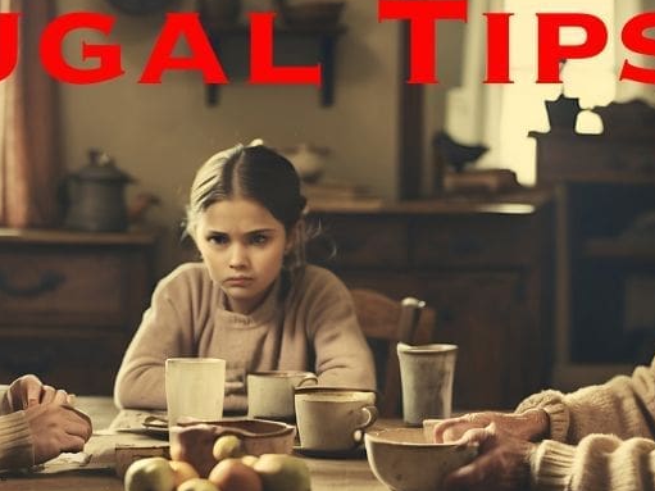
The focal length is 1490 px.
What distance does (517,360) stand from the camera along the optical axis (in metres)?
5.10

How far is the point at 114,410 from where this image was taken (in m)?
2.84

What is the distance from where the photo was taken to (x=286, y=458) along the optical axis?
5.98 ft

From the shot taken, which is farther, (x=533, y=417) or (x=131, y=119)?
(x=131, y=119)

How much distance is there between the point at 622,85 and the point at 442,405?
326cm

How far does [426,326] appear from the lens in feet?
10.7

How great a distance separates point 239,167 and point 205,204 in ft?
0.35

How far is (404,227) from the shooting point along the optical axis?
501 cm

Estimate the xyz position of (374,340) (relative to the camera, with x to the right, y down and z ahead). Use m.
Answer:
(0.11, 0.22, 3.54)

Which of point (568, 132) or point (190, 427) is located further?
point (568, 132)

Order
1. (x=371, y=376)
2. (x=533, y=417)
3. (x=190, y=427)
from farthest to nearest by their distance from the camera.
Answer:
1. (x=371, y=376)
2. (x=533, y=417)
3. (x=190, y=427)

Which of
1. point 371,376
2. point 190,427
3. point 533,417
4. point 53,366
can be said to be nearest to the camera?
point 190,427

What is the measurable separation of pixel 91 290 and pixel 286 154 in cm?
83

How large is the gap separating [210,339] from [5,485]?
3.72 ft

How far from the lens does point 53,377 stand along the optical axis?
497 cm

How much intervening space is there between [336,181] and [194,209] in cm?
223

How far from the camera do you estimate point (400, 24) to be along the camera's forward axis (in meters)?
5.54

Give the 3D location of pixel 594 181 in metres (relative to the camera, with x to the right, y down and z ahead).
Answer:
(0.91, -0.22, 5.19)

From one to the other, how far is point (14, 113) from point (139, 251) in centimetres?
80

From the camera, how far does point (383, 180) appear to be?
553cm

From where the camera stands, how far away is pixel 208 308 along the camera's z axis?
10.3ft

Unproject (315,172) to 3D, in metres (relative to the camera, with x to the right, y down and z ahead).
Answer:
(-0.04, -0.26, 5.21)

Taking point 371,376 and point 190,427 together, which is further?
point 371,376
